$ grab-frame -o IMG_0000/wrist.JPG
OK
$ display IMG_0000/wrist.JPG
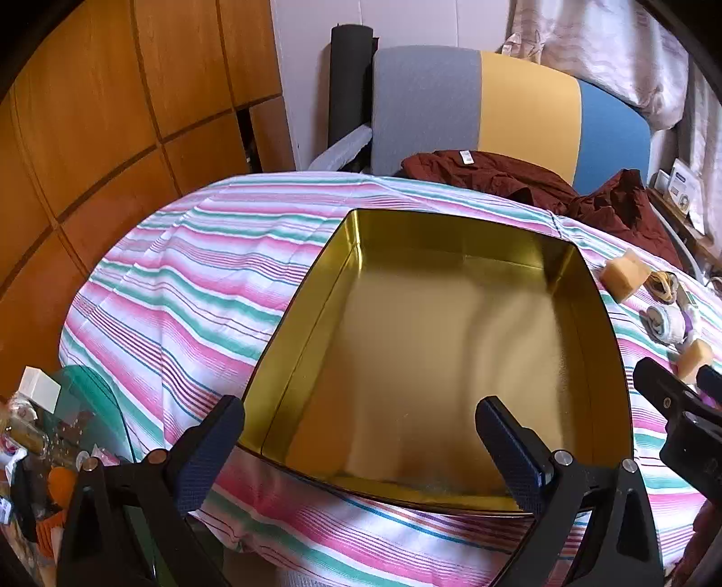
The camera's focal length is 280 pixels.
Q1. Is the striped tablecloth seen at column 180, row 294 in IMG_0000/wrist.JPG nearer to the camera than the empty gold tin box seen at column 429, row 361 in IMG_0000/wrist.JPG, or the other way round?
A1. The empty gold tin box

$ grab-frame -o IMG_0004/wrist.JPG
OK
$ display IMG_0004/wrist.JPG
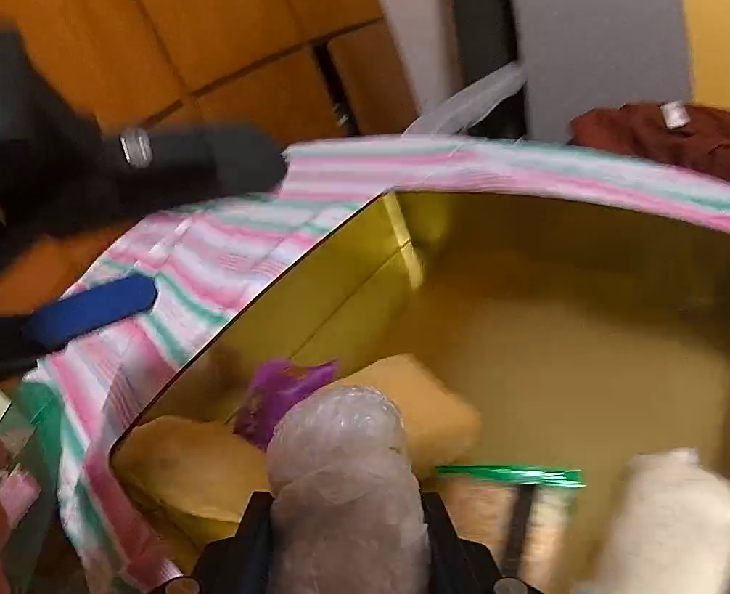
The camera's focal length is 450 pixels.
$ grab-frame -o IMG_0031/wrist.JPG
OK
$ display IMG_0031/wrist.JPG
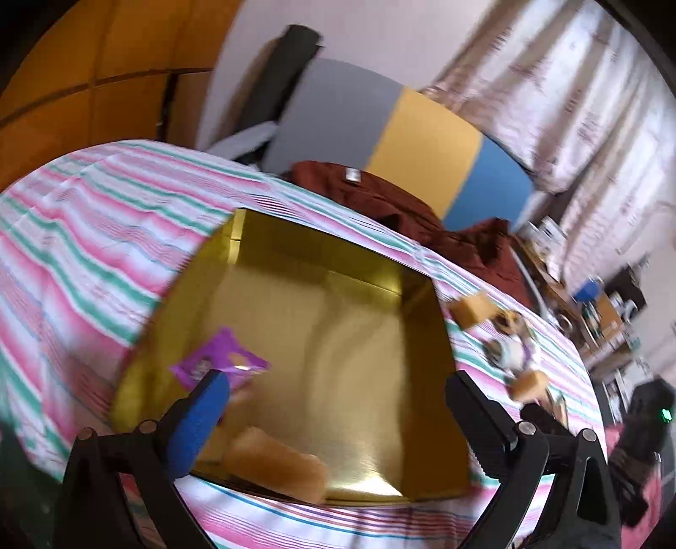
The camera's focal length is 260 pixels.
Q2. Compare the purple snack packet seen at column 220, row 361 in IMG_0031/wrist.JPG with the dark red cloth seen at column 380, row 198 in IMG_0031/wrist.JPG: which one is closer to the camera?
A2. The purple snack packet

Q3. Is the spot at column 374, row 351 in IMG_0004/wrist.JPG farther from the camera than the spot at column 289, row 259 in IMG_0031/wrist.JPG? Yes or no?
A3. No

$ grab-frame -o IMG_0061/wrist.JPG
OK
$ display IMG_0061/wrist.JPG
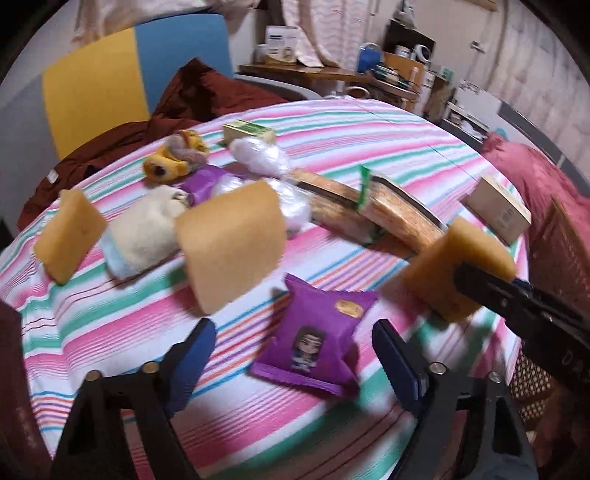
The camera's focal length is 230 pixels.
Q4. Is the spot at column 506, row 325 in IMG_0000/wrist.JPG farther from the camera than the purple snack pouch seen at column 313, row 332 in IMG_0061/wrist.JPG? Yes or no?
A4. Yes

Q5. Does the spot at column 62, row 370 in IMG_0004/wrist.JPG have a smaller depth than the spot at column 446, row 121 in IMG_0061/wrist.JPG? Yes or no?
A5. Yes

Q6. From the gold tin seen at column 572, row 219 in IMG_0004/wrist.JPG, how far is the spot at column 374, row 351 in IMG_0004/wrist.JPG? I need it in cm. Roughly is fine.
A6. 15 centimeters

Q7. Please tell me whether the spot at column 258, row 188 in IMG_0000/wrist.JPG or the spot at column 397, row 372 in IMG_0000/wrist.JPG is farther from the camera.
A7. The spot at column 258, row 188 in IMG_0000/wrist.JPG

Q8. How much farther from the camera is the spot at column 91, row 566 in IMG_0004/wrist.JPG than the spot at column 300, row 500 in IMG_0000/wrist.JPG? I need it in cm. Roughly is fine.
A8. 4 centimeters

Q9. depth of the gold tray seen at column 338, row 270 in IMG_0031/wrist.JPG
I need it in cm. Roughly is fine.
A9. 34 centimeters

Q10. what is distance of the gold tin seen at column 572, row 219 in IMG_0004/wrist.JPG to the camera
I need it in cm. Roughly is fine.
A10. 26 centimeters

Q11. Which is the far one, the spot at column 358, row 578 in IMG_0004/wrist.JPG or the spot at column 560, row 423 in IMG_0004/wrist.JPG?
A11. The spot at column 560, row 423 in IMG_0004/wrist.JPG

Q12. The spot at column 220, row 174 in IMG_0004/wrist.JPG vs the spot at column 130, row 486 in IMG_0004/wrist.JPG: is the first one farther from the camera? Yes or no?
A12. No

